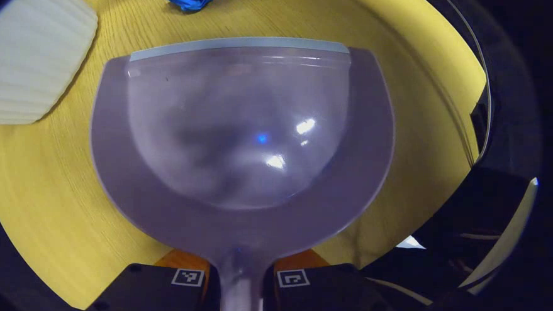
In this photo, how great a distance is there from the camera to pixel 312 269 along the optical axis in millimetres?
79

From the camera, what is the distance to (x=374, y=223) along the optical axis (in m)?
0.174

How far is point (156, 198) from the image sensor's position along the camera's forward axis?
120mm

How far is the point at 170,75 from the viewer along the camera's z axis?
13.2 cm

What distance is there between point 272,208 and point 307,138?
0.065m

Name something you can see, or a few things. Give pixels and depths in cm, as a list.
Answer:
- dustpan (241,139): 14.5 cm

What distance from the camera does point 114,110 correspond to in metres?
0.116

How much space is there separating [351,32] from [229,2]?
0.445 feet

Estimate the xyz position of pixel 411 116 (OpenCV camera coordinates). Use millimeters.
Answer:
(150, -46, 179)

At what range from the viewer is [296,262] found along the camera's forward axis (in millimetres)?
92

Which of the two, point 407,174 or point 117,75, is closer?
point 117,75

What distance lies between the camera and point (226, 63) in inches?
5.44

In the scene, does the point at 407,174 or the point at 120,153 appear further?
the point at 407,174

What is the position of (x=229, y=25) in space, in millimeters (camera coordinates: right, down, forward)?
(-37, -141, 150)

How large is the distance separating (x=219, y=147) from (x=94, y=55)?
19.3cm

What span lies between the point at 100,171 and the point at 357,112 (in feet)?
0.640

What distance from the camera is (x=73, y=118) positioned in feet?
0.400
